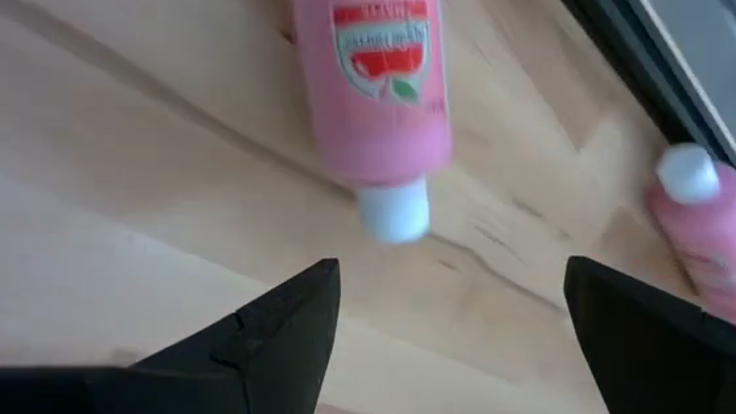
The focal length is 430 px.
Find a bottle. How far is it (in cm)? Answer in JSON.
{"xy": [368, 83], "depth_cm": 13.0}
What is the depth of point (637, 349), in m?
0.08
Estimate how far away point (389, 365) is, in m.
0.22
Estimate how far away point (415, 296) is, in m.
0.21
